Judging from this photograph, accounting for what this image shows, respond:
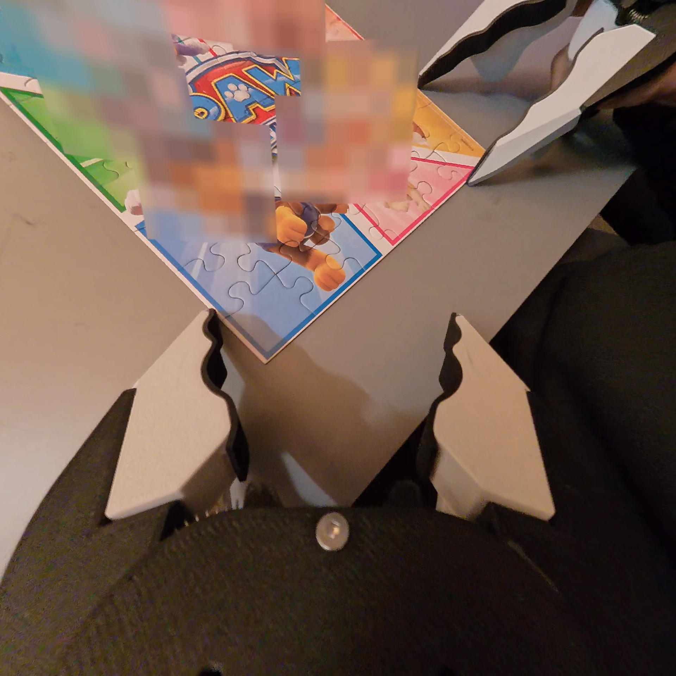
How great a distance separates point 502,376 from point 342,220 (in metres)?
0.13

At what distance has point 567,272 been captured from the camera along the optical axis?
207mm

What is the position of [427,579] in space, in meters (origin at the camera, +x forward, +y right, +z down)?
(0.045, 0.014, 0.038)

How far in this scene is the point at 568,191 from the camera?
228 millimetres

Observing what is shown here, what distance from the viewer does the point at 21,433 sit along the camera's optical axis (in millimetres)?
117

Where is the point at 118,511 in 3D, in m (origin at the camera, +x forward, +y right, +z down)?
(0.056, -0.044, 0.034)

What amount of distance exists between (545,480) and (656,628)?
2.3cm

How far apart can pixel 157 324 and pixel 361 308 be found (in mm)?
106

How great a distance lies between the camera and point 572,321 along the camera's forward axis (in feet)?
0.59

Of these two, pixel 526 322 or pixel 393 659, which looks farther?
pixel 526 322

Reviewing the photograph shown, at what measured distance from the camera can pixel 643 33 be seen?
0.15 m

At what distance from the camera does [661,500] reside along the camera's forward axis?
0.393 feet

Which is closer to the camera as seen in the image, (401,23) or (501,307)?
(501,307)

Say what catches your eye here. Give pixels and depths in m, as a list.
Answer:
- assembled cartoon jigsaw puzzle [263, 289]: 0.155 m
- grey table [73, 292]: 0.135 m

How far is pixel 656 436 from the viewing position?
129 millimetres

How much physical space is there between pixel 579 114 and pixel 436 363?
16.9cm

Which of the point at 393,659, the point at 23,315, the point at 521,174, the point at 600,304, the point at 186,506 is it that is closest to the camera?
the point at 393,659

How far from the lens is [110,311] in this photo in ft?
0.45
